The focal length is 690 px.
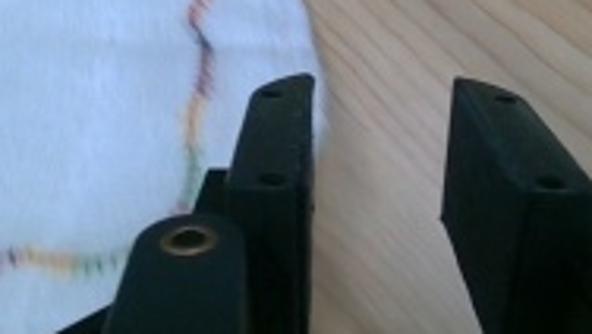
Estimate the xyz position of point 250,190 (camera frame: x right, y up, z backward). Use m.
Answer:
(-0.005, -0.002, -0.072)

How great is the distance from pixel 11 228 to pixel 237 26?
0.238ft

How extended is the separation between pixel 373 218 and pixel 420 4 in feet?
0.212

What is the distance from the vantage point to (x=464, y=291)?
14.0 cm

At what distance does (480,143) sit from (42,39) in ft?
0.438

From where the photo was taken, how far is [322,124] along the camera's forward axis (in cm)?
16.3

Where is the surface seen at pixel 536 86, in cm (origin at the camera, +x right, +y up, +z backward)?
(5.9, 2.0, -16.3)

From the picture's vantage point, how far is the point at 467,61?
0.169 metres

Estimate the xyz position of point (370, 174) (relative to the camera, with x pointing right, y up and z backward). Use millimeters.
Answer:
(17, -2, -155)

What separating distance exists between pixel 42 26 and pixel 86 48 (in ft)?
0.052

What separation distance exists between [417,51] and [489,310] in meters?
0.102

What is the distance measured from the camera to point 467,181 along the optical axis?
0.295 feet

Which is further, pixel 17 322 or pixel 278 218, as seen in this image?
pixel 17 322

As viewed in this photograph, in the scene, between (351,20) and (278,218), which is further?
(351,20)

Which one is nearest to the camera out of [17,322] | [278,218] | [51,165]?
[278,218]

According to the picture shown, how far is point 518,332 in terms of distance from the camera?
0.078 meters

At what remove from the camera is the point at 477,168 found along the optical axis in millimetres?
86

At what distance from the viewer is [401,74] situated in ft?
0.554

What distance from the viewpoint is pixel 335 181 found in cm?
15.5

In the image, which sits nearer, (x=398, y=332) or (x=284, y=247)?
(x=284, y=247)

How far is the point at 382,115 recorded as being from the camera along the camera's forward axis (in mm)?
163

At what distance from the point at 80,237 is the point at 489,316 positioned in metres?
0.097

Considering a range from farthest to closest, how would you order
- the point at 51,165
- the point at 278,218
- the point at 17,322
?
the point at 51,165 → the point at 17,322 → the point at 278,218
